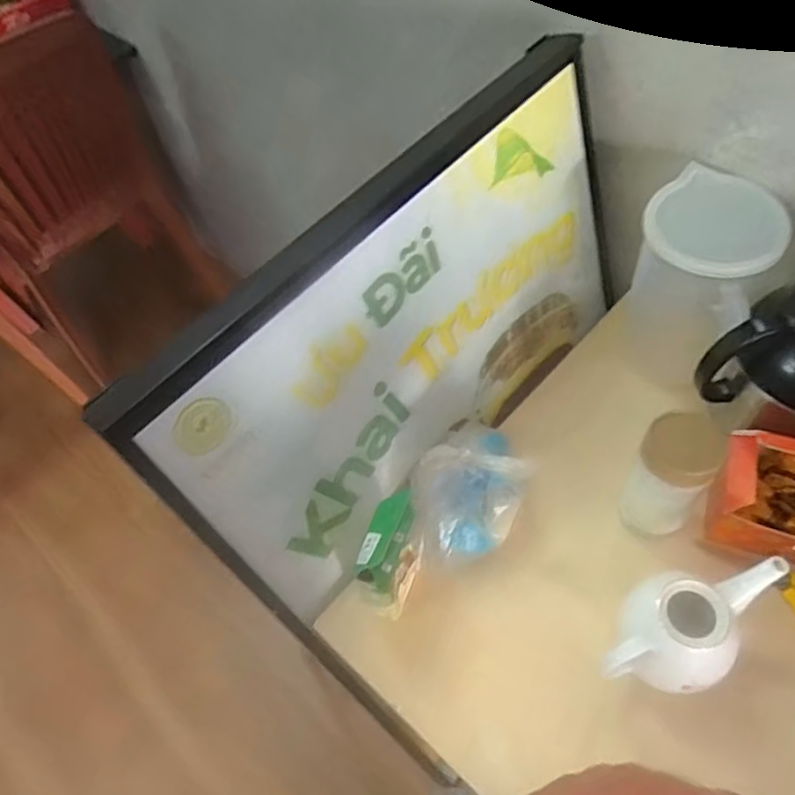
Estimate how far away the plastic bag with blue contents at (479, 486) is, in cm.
66.5
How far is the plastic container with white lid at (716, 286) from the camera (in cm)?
71.1
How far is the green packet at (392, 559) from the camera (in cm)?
62.5
